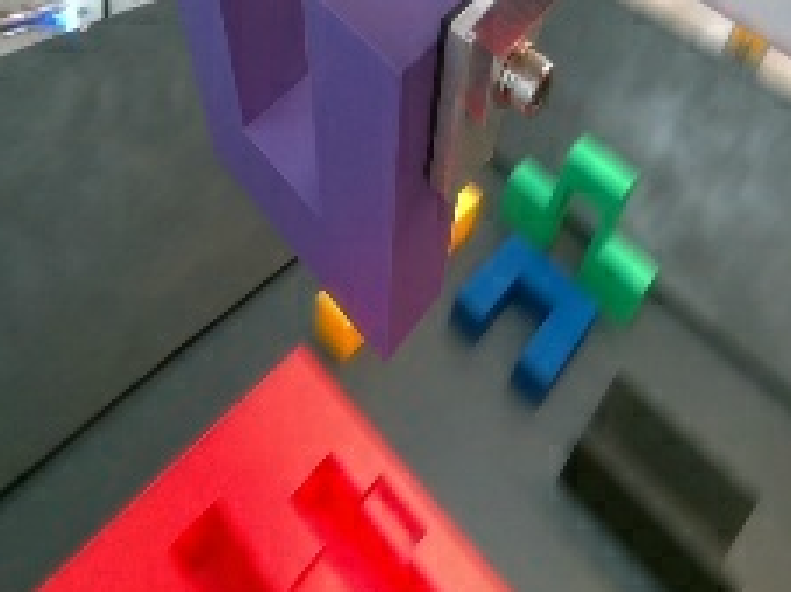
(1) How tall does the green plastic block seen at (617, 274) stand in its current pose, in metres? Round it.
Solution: 0.04 m
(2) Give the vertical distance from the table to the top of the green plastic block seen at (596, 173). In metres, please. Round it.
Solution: 0.10 m
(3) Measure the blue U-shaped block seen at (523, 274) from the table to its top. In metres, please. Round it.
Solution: 0.03 m
